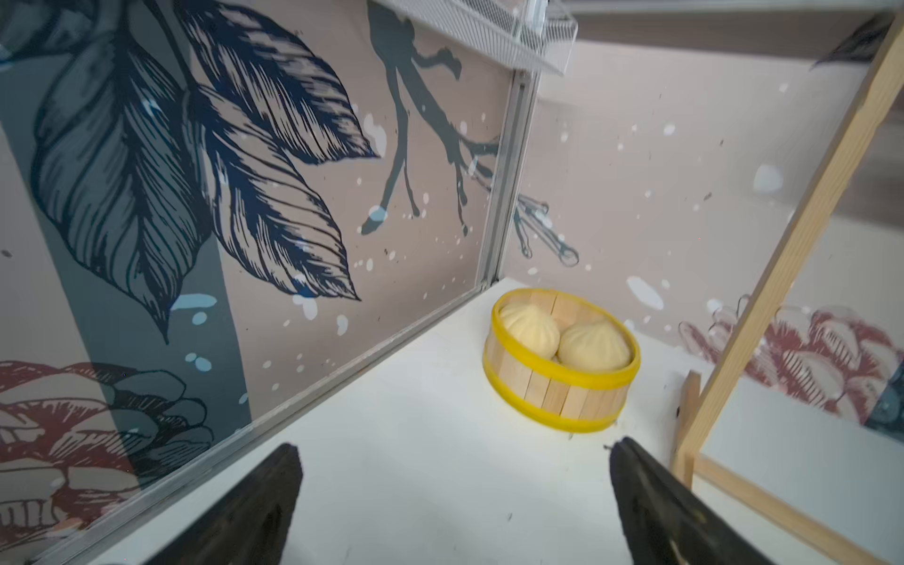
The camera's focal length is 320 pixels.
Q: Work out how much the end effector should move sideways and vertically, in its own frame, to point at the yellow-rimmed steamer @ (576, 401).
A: 5 inches to the right / 6 inches down
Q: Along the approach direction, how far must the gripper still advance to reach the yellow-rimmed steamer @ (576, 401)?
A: 6 inches
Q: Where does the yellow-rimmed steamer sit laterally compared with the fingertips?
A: 5 inches to the right
